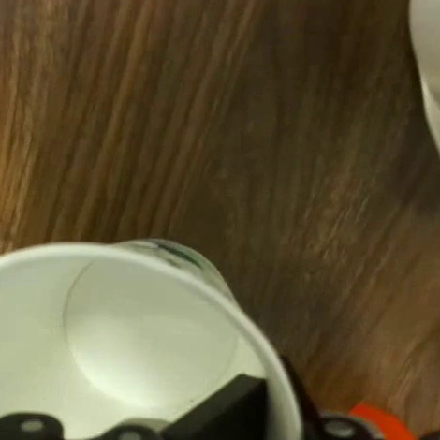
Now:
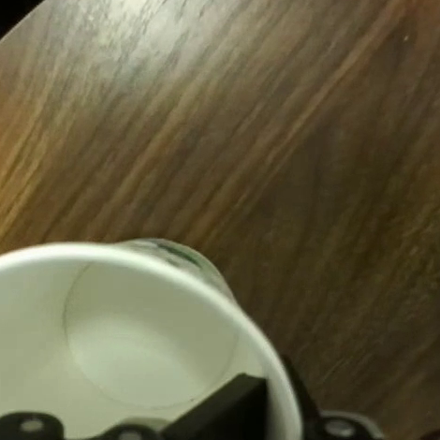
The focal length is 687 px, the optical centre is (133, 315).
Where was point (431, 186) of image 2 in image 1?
[380, 33]
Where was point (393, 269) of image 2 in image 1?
[366, 117]
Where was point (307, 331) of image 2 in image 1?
[306, 196]
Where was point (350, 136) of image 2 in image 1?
[295, 13]
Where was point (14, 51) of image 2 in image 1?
out of view
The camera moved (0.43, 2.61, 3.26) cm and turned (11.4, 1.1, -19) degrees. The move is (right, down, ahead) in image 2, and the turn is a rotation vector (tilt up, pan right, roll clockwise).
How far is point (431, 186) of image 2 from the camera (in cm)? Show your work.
Same point in image 1: (380, 33)
Lens distortion: small
Without the rotation = (380, 33) rotated by (-11.4, -1.1, 19) degrees = (407, 268)
Shift in y = 268 - 186 = 82 px
Pixels from centre = 268 - 315 = -47 px
Depth = (focal length * move down - pixels from centre * move ahead) / shift = (687 * 2.61 - (-47) * 3.26) / 82 = (1793.07 - (-153.22)) / 82 = 1946.29 / 82 = 23.7 cm
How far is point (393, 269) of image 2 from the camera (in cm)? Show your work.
Same point in image 1: (366, 117)
Lens distortion: small
Without the rotation = (366, 117) rotated by (-11.4, -1.1, 19) degrees = (374, 338)
Shift in y = 338 - 269 = 69 px
Pixels from centre = 338 - 315 = 23 px
Depth = (focal length * move down - pixels from centre * move ahead) / shift = (687 * 2.61 - 23 * 3.26) / 69 = (1793.07 - 74.98) / 69 = 1718.09 / 69 = 24.9 cm
